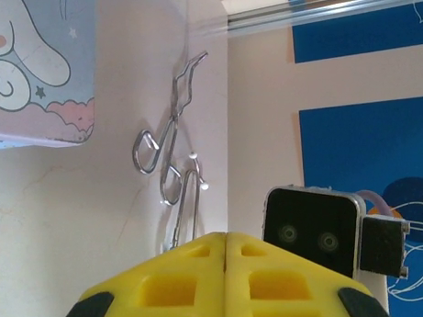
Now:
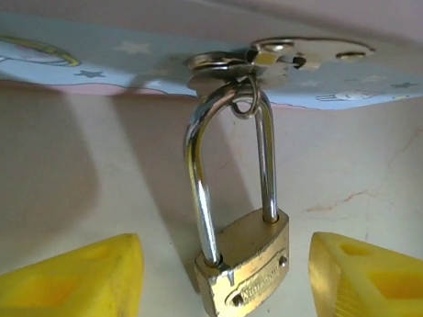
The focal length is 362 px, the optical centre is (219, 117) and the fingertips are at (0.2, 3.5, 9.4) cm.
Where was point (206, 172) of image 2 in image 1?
out of view
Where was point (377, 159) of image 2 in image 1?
[12, 187]
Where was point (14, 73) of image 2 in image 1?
out of view
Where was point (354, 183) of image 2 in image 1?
out of view
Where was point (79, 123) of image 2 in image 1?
out of view
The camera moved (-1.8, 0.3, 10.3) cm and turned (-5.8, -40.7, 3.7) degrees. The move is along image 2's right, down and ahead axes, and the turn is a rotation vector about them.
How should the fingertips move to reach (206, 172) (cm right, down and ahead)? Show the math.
Same point in image 1: out of view, so can't triangulate
Estimated depth ≈ 11.7 cm
Right of the camera = (x − centre x) × depth ÷ focal length = (206 − 219) × 11.7 ÷ 362 = -0.4 cm
Down from the camera = (y − centre y) × depth ÷ focal length = (172 − 117) × 11.7 ÷ 362 = 1.8 cm
Offset = (right, down, depth) − fingertips = (-0.4, 1.8, 11.7) − (0.2, 3.5, 9.4) = (-0.6, -1.7, 2.3) cm
Is that point where the fingertips would close? no
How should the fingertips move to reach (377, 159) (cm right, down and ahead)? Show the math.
Same point in image 1: (12, 187)
Lens distortion: small
With the camera's turn undone = (12, 187) rotated by (5.8, 40.7, -3.7) degrees = (293, 146)
Shift in x = 293 − 377 = -84 px
Pixels from centre = 293 − 219 = 74 px
Depth = (focal length × move right − pixels from centre × move ahead) ÷ shift = (362 × (-1.8) − 74 × 10.3) ÷ (-84) = (-651.6 − 762.2) ÷ (-84) = -1413.8 ÷ (-84) = 16.8 cm
Right of the camera = (x − centre x) × depth ÷ focal length = (377 − 219) × 16.8 ÷ 362 = 7.3 cm
Down from the camera = (y − centre y) × depth ÷ focal length = (159 − 117) × 16.8 ÷ 362 = 1.9 cm
Offset = (right, down, depth) − fingertips = (7.3, 1.9, 16.8) − (0.2, 3.5, 9.4) = (7.1, -1.6, 7.4) cm
Is that point where the fingertips would close? no
